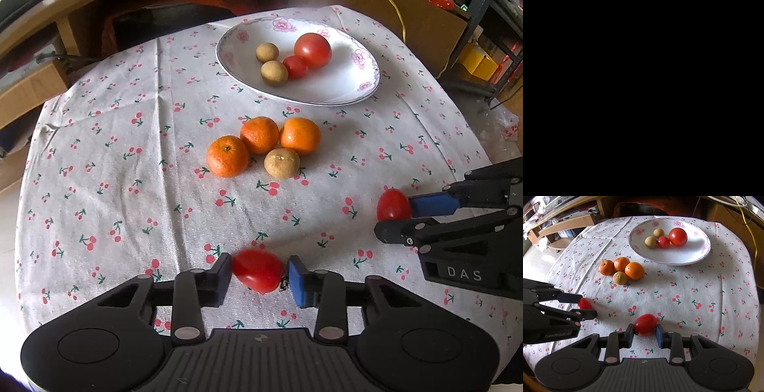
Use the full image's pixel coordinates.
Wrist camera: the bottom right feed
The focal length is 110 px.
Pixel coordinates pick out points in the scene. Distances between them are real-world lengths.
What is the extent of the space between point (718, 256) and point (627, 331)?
0.261 m

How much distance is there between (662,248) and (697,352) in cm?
21.9

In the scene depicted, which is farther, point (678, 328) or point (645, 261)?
point (645, 261)

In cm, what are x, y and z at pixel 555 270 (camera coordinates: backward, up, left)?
(-25.3, 9.4, 27.1)

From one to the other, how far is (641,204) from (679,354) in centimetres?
46.9

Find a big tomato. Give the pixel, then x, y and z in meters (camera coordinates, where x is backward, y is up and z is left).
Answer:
(678, 237), at (-0.196, 0.130, -0.070)

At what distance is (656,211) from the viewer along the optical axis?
1.067 feet

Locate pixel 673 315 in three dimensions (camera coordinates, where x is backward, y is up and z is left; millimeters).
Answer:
(-173, -23, -46)

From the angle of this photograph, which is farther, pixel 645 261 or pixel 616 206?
pixel 616 206

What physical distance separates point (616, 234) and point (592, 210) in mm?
219

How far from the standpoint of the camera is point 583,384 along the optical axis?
34mm

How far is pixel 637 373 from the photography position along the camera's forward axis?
47 millimetres

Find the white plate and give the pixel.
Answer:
(696, 256)

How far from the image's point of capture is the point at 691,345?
0.079 m

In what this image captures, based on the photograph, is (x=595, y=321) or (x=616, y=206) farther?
(x=616, y=206)

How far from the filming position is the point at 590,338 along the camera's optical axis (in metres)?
0.079

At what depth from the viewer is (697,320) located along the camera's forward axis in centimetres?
16.4

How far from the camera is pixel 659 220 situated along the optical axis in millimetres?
244

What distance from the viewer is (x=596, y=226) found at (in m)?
0.321
